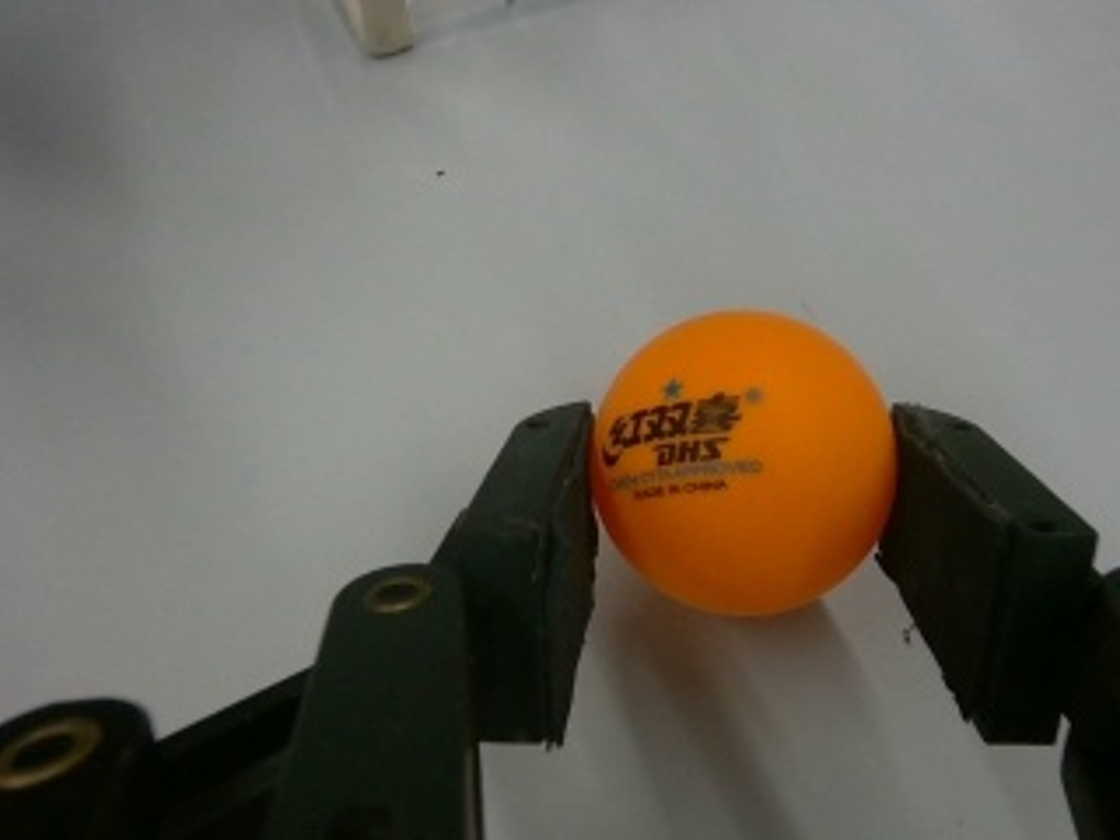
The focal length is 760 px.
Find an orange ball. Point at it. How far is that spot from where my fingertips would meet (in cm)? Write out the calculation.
Where the fingertips would meet: at (737, 463), depth ≈ 11.2 cm
Orange ball: at (743, 446), depth ≈ 6.9 cm
Ahead = object depth - fingertip depth = 6.9 - 11.2 = -4.3 cm
Right of the fingertips ≈ -0.3 cm
Down from the fingertips ≈ -0.4 cm
Straight-line distance = √(ahead² + right² + down²) = √((-4.3)² + (-0.3)² + (-0.4)²) = 4.3 cm
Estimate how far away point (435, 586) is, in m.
0.07
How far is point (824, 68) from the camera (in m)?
0.18
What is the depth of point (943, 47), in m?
0.18
